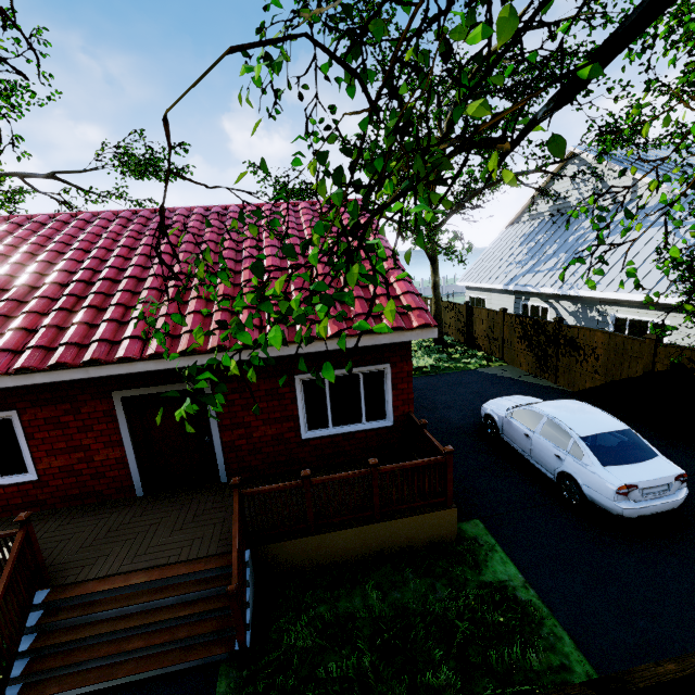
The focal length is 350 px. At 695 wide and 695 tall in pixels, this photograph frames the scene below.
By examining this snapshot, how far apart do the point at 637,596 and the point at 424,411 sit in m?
6.97

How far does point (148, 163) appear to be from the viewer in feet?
86.0

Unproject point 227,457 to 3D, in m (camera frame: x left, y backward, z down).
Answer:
(2.48, -7.19, 2.28)

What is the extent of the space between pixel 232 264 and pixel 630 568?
926 centimetres

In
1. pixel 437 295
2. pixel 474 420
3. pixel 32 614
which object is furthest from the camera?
pixel 437 295

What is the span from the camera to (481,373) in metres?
14.9

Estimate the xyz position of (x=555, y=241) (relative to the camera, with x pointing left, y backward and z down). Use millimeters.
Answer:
(-10005, -16719, -5094)

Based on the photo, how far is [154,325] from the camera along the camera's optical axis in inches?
127

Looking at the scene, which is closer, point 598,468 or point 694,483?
point 598,468

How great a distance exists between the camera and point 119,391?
6.50 metres

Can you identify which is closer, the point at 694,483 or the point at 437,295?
the point at 694,483

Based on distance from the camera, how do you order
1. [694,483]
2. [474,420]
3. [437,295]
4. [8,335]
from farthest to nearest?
[437,295], [474,420], [694,483], [8,335]

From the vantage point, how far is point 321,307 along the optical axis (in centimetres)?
228

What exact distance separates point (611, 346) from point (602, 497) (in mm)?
6259

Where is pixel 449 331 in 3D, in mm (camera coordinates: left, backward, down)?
(-6268, -21453, -972)

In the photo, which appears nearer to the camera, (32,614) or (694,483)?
(32,614)

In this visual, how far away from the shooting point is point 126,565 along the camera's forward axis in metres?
5.31

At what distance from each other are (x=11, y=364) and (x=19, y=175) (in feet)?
80.7

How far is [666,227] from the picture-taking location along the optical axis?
141 inches

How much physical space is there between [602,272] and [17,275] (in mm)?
10667

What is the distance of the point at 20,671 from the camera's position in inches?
174

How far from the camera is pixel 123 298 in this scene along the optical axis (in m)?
6.91

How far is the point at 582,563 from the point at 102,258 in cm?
1127
